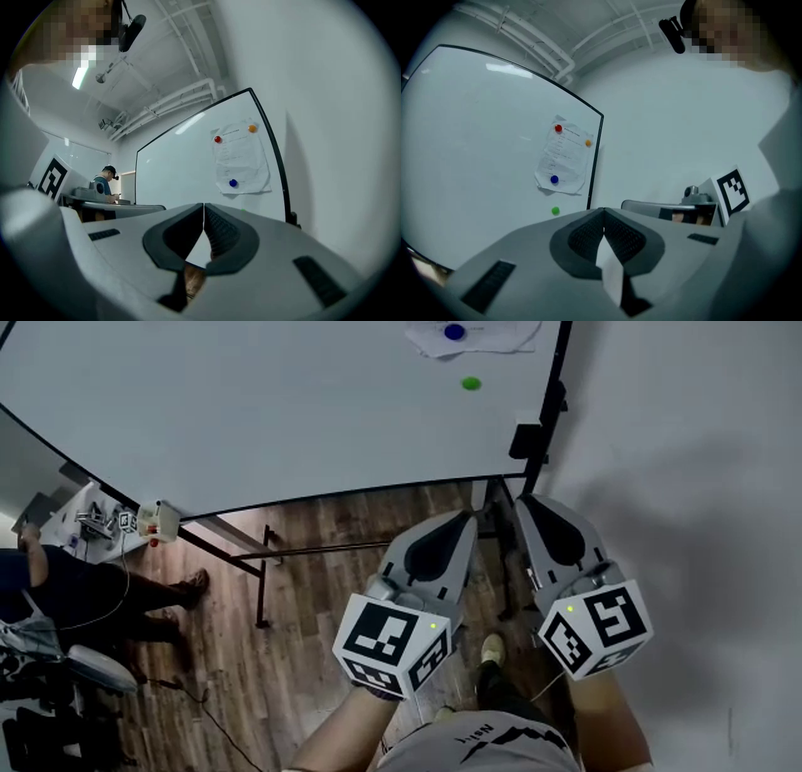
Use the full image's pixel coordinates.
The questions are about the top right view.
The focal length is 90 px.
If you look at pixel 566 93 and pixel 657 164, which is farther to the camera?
pixel 657 164

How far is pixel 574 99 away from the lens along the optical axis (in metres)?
0.422

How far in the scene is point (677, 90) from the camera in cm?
50.3

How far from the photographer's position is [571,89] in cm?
152.7

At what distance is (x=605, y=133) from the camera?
2.487 ft

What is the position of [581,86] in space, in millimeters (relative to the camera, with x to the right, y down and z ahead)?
(-386, -1387, 1474)

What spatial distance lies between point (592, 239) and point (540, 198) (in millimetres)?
297

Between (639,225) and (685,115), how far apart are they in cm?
70.8

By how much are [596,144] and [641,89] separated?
0.703m

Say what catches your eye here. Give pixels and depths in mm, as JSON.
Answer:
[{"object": "orange magnet", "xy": [587, 143], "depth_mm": 452}, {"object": "red magnet", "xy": [558, 128], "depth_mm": 355}]

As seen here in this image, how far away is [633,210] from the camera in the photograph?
0.116m

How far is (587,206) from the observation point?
0.415 m

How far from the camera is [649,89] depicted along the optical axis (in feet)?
2.108

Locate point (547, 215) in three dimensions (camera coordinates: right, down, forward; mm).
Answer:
(-198, 203, 290)

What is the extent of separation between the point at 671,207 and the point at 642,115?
2.237 feet

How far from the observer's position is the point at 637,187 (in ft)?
1.655

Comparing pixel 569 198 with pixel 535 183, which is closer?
pixel 535 183

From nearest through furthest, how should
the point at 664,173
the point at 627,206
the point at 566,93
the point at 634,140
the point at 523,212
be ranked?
the point at 627,206, the point at 523,212, the point at 566,93, the point at 664,173, the point at 634,140
